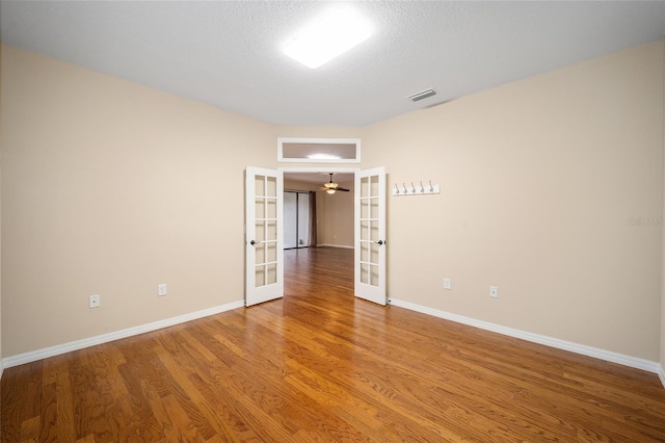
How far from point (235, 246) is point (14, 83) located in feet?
8.16

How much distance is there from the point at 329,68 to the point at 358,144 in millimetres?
1740

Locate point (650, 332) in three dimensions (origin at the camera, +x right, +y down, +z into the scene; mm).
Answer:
(2616, 909, 2186)

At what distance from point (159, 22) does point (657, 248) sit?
14.0ft

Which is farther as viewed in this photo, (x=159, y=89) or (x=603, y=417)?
(x=159, y=89)

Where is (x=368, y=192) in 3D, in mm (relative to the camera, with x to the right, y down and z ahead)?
(550, -438, 4082)

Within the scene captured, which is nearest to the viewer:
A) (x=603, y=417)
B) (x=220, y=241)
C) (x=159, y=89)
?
(x=603, y=417)

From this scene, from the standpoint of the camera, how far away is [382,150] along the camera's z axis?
398 cm

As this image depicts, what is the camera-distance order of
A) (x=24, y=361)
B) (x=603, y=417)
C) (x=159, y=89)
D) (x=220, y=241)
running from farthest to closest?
(x=220, y=241) → (x=159, y=89) → (x=24, y=361) → (x=603, y=417)

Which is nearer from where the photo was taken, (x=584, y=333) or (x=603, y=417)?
(x=603, y=417)

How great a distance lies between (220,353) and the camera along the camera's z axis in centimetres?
247

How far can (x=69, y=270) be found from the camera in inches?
96.9

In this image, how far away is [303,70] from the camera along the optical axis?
2.59 meters

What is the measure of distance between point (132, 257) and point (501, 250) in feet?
13.0

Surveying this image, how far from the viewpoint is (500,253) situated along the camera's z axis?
9.55 feet

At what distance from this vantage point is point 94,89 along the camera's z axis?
2590 millimetres

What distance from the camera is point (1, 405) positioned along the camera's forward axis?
5.77ft

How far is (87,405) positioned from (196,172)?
240cm

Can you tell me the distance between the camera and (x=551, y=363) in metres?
2.30

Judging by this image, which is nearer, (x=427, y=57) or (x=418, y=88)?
(x=427, y=57)

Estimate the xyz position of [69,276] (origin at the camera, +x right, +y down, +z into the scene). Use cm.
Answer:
(-244, 50, 246)

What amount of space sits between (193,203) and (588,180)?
415 cm

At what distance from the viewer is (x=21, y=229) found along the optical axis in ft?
7.38
